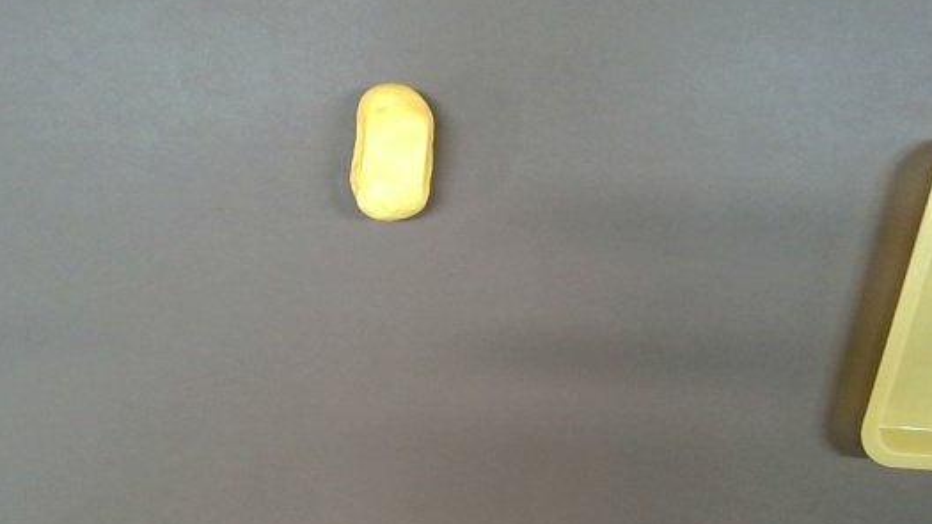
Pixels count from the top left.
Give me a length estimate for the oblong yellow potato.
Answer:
89mm
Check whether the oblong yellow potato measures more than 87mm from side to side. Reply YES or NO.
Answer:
NO
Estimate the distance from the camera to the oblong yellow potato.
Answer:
464mm
